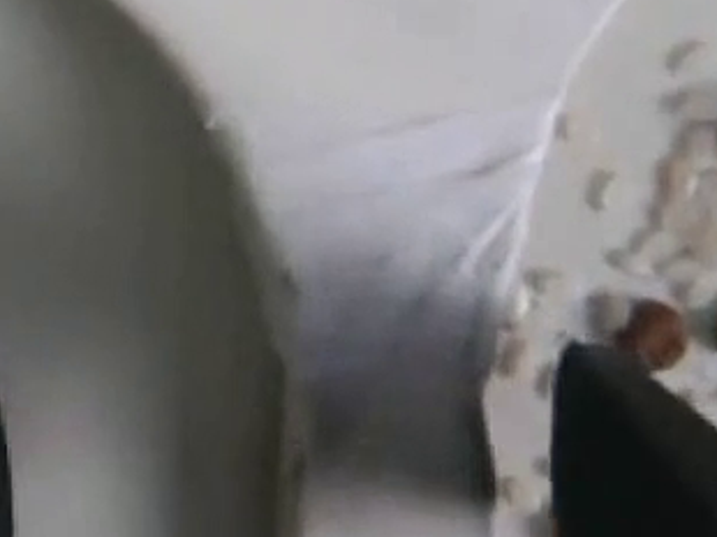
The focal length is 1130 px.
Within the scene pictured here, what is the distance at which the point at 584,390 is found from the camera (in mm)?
111

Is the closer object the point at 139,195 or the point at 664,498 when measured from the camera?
the point at 664,498

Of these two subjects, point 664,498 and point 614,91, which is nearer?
point 664,498

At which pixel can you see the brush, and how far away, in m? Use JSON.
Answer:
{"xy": [318, 47], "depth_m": 0.104}

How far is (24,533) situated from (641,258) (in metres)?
0.077

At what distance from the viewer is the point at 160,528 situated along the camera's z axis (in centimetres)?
13.5

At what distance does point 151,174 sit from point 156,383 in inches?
0.96

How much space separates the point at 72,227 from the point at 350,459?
3.8 centimetres

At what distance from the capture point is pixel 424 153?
0.363 ft

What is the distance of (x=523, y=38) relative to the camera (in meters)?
0.108

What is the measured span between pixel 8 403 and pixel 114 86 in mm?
37

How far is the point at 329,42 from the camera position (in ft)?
0.342

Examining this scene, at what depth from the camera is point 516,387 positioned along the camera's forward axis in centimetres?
13.7

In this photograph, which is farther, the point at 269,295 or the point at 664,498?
the point at 269,295

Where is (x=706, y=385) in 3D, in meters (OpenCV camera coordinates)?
(0.041, 0.013, 0.143)

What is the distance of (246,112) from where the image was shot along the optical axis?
4.13 inches

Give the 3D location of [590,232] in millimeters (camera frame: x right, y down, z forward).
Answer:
(26, -4, 131)

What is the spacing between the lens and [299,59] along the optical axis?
4.10 inches
